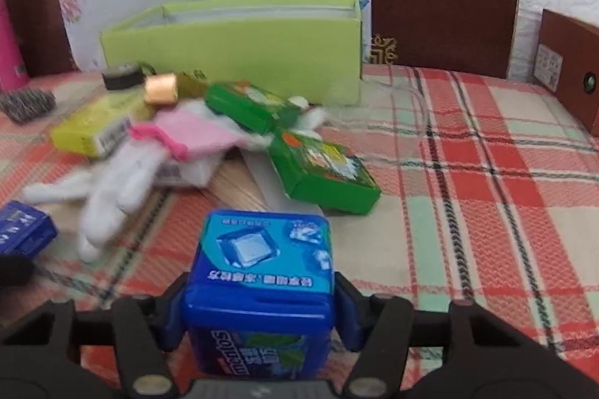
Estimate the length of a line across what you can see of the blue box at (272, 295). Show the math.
Actual span ≈ 4.5 cm
Opposite edges: (186, 290), (332, 299)
Span in pixels = sqrt((332 - 186)^2 + (299 - 290)^2) = 146 px
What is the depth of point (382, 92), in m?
0.38
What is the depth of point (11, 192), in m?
0.29
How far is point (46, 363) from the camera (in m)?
0.06
